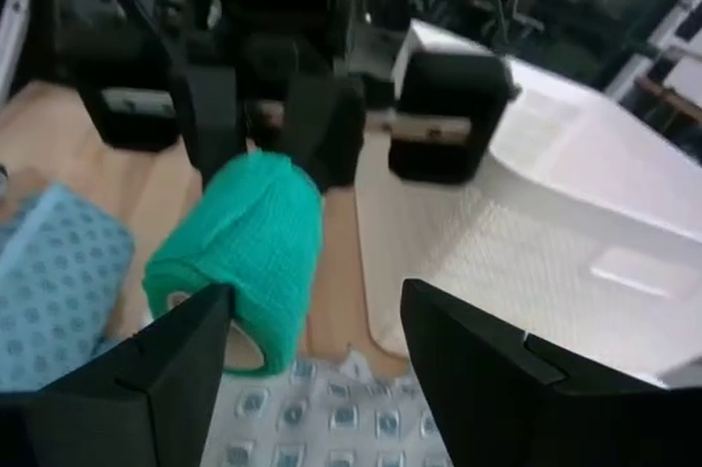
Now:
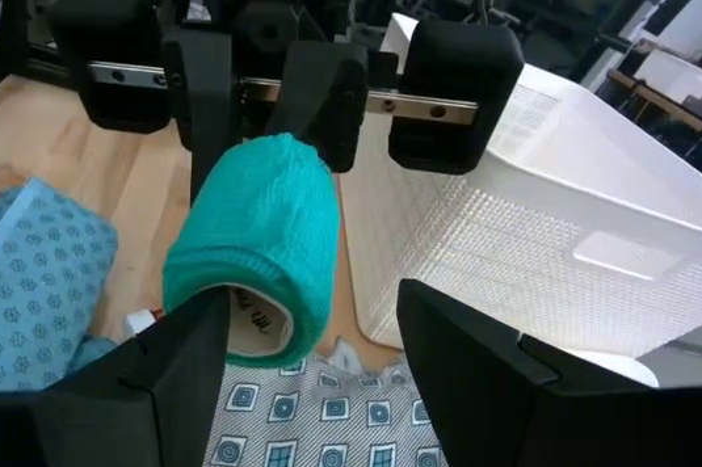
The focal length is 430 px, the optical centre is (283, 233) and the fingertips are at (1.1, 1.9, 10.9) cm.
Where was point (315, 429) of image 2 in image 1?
[323, 436]
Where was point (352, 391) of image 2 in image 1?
[361, 400]
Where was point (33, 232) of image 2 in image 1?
[54, 236]
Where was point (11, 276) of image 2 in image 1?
[32, 277]
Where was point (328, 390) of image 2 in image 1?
[337, 398]
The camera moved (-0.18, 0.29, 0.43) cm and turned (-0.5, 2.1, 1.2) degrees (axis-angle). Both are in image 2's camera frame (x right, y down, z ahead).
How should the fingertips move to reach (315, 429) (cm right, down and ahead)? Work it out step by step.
In image 1: (323, 436)
Lens distortion: small
With the camera's turn undone = (323, 436) rotated by (0.5, -2.1, -1.2) degrees = (311, 430)
Disparity in x = 311 - 315 = -4 px, too small to triangulate
Depth by eye: about 24.6 cm
Right of the camera = (x - centre x) * depth / focal length = (315 - 283) * 24.6 / 430 = 1.8 cm
Down from the camera = (y - centre y) * depth / focal length = (429 - 233) * 24.6 / 430 = 11.2 cm
From the fingertips = (right, down, depth) - fingertips = (1.8, 11.2, 24.6) - (1.1, 1.9, 10.9) = (0.7, 9.3, 13.7) cm
Would closing now pinch that exact spot? no
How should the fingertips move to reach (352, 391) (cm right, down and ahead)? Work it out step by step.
In image 1: (361, 400)
Lens distortion: small
With the camera's turn undone = (361, 400) rotated by (0.5, -2.1, -1.2) degrees = (348, 393)
Disparity in x = 348 - 352 = -4 px, too small to triangulate
Depth by eye: about 27.2 cm
Right of the camera = (x - centre x) * depth / focal length = (352 - 283) * 27.2 / 430 = 4.4 cm
Down from the camera = (y - centre y) * depth / focal length = (391 - 233) * 27.2 / 430 = 10.0 cm
From the fingertips = (right, down, depth) - fingertips = (4.4, 10.0, 27.2) - (1.1, 1.9, 10.9) = (3.3, 8.1, 16.3) cm
Would closing now pinch that exact spot? no
